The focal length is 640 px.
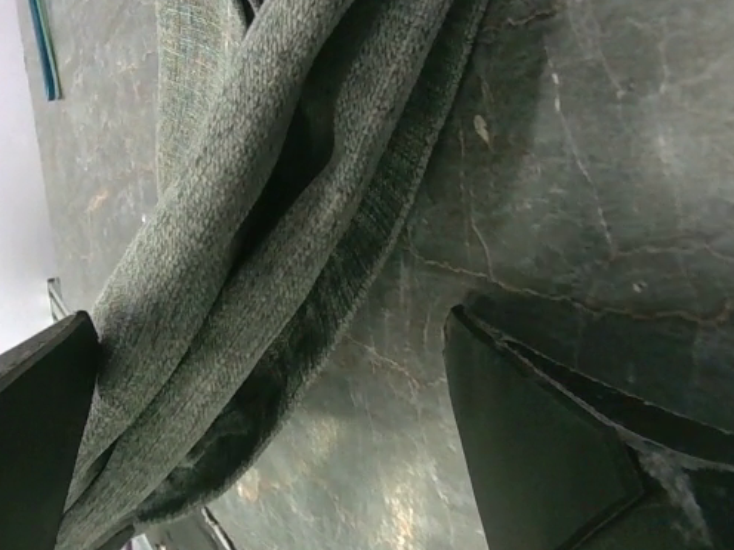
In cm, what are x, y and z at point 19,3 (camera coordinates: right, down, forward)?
(-33.7, -26.5, 57.2)

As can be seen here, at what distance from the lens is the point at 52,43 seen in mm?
485

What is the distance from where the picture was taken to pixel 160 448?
0.152 metres

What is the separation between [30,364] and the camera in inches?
4.06

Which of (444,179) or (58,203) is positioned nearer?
(444,179)

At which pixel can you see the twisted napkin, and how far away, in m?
(289, 120), 0.131 m

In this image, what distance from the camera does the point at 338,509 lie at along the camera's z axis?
22.8 cm

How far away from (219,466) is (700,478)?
14.9cm

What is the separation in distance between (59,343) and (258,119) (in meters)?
0.059

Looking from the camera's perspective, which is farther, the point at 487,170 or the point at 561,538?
the point at 487,170

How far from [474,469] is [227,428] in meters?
0.080

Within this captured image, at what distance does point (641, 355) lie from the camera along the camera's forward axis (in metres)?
0.121

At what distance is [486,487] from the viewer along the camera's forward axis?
0.128 meters

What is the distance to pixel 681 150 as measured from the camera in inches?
4.24

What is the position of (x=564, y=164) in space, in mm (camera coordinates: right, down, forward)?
(36, -21, 125)

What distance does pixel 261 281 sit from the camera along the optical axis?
141 millimetres

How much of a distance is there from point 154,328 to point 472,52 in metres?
0.090

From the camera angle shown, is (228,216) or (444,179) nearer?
(228,216)
